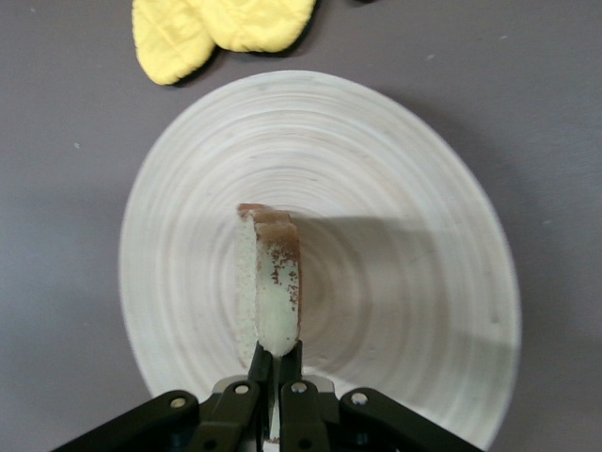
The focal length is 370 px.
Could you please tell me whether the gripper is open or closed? Closed, or nearly so.
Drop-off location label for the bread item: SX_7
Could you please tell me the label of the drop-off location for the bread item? SX_7
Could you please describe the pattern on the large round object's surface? It has concentric rings in pale, whitish tones.
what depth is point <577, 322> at about 20.0cm
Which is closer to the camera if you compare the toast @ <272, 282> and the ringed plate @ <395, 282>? the toast
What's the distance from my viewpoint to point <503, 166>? about 21.4cm
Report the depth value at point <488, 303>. about 19.0cm
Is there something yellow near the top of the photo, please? Yes, there is.
